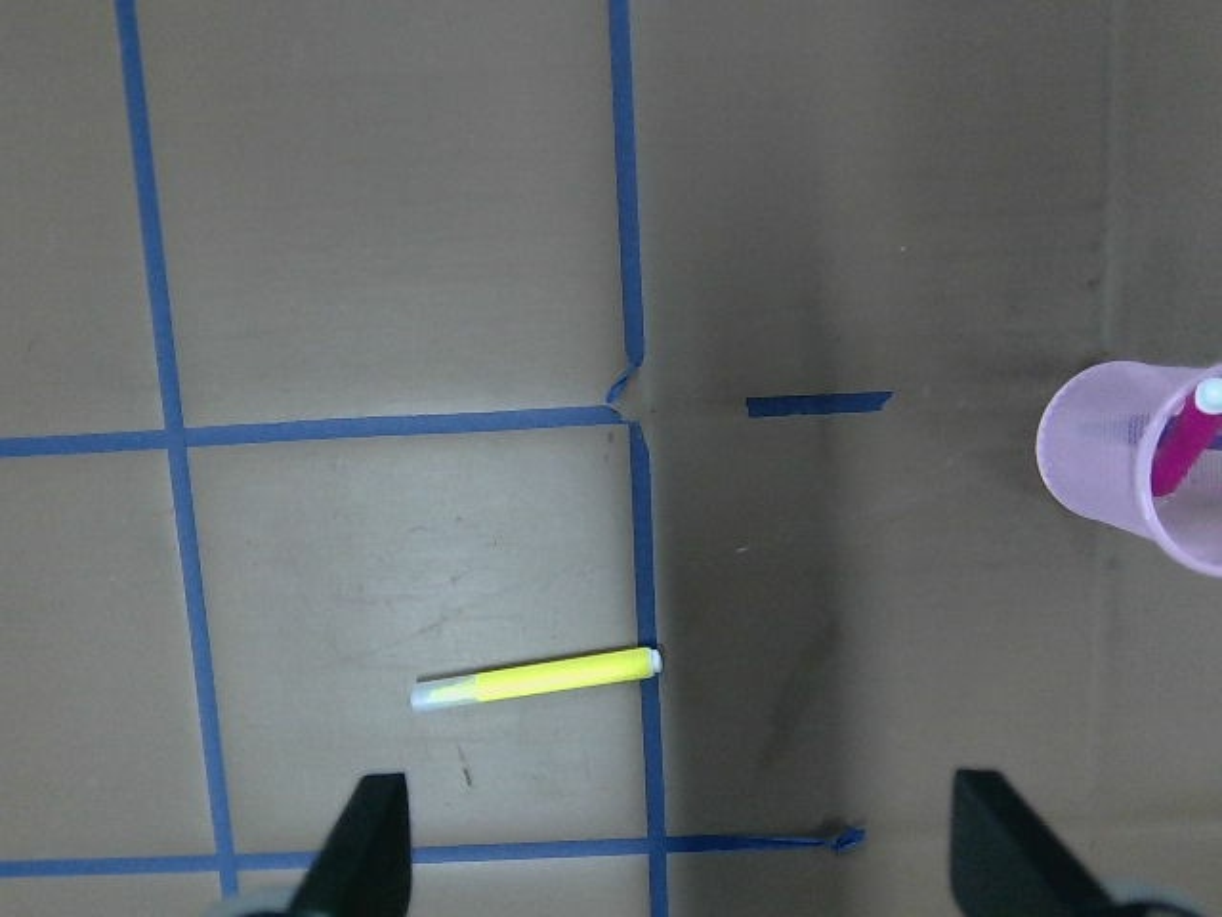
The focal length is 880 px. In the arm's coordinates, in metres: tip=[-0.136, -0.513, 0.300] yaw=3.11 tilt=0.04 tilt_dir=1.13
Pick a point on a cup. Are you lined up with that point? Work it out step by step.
Cup: pixel (1117, 478)
Where the gripper would land: (648, 491)
Offset right in the picture ≈ 0.200 m
Offset up in the picture ≈ 0.017 m
Picture right, in the arm's axes = (cos(yaw), sin(yaw)) = (cos(3.11), sin(3.11)) = (-1.000, 0.032)
Picture up, in the arm's axes = (-sin(yaw), cos(yaw)) = (-0.032, -1.000)
Move = offset right × picture right + offset up × picture up = 0.200 × (-1.000, 0.032) + 0.017 × (-0.032, -1.000) = (-0.201, -0.011) m
New position = tip + move = (-0.136, -0.513) + (-0.201, -0.011) = (-0.337, -0.524) m
Length of the move = √((-0.201)² + (-0.011)²) = 0.201 m
Lined up (within 0.02 m)? 0.201 ≥ 0.02, so no
